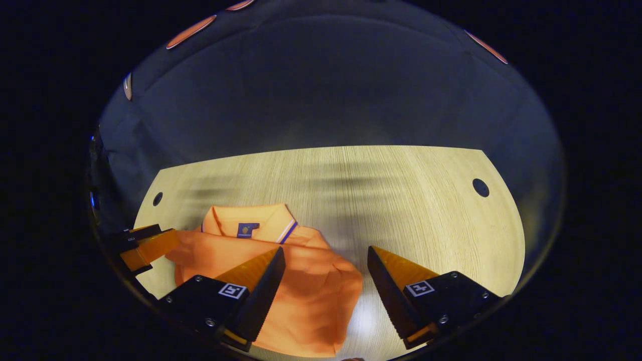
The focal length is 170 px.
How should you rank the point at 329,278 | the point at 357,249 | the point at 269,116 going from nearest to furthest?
the point at 329,278 → the point at 357,249 → the point at 269,116

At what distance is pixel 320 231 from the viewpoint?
0.729 ft

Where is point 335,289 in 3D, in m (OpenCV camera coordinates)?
(0.016, 0.145, 0.157)

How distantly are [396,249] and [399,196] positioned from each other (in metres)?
0.102

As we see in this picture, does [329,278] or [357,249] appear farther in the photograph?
[357,249]

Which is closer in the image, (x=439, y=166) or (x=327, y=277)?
(x=327, y=277)

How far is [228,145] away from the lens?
0.324m

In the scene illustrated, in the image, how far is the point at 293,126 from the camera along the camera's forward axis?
28.9cm

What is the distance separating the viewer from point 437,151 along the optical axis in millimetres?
316

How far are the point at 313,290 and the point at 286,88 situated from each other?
1.066 feet

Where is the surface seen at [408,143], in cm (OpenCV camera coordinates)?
(20.2, -10.9, 32.7)

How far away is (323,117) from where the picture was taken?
268 mm

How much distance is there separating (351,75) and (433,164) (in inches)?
10.30

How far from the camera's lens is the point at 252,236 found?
219mm

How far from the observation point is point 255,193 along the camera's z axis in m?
0.282

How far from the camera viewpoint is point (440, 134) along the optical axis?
11.20 inches

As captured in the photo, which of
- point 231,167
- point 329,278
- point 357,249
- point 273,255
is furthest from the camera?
point 231,167

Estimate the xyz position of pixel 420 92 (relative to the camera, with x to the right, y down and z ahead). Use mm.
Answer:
(168, -179, 194)

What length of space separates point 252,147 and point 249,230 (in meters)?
0.216

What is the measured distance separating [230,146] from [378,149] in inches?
13.41

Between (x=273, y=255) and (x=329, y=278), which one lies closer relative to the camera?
(x=273, y=255)

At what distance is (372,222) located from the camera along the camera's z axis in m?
0.223

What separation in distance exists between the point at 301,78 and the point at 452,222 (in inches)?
14.01
